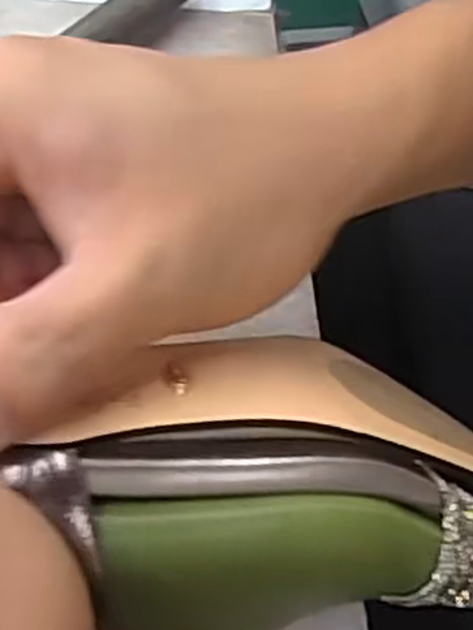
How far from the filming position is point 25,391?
0.547 ft

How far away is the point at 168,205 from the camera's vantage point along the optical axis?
7.28 inches

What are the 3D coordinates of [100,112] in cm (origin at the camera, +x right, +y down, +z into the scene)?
(-3.0, -4.5, 18.5)

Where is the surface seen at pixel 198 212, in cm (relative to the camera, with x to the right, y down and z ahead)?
(-0.8, -2.2, 18.4)

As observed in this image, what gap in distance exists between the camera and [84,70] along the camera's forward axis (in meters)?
0.187

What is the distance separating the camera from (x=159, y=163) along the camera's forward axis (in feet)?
0.609

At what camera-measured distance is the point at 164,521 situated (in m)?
0.184

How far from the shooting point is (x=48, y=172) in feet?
0.611

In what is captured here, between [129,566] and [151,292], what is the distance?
0.186ft

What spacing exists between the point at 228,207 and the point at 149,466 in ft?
0.189

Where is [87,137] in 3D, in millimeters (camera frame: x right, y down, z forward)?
(-33, -39, 184)

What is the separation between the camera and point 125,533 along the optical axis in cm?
18.3

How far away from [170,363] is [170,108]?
59 millimetres

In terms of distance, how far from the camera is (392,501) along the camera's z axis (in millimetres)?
191

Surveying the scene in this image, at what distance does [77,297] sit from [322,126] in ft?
0.231

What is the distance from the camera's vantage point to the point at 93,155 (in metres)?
0.185
